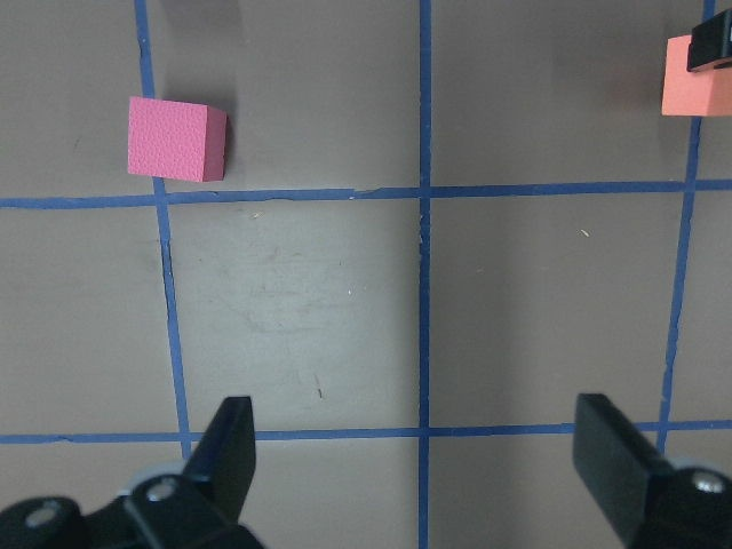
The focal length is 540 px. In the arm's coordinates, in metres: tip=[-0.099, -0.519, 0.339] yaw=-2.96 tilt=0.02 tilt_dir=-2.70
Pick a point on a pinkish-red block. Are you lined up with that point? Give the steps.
Pinkish-red block: at (174, 137)
Where the gripper would land: (388, 240)
Offset right in the image ≈ -0.168 m
Offset up in the image ≈ 0.094 m
Image right, in the arm's axes = (cos(yaw), sin(yaw)) = (cos(-2.96), sin(-2.96)) = (-0.984, -0.181)
Image up, in the arm's axes = (-sin(yaw), cos(yaw)) = (0.181, -0.984)
Move = offset right * image right + offset up * image up = -0.168 * (-0.984, -0.181) + 0.094 * (0.181, -0.984) = (0.182, -0.062) m
Goal = tip + move = (-0.099, -0.519) + (0.182, -0.062) = (0.083, -0.581) m
Length of the move = sqrt(0.182^2 + (-0.062)^2) = 0.192 m
Lined up (within 0.02 m)? 0.192 >= 0.02, so no
